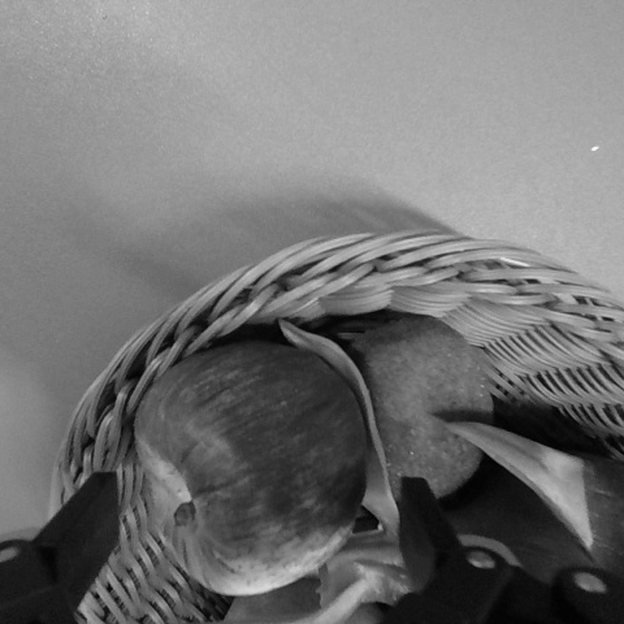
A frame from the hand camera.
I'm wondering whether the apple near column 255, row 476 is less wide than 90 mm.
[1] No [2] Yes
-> 2
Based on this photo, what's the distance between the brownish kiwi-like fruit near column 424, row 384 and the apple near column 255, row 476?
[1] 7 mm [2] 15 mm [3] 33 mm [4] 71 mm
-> 4
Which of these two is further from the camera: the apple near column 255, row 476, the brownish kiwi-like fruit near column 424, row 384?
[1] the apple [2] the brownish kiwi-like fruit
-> 2
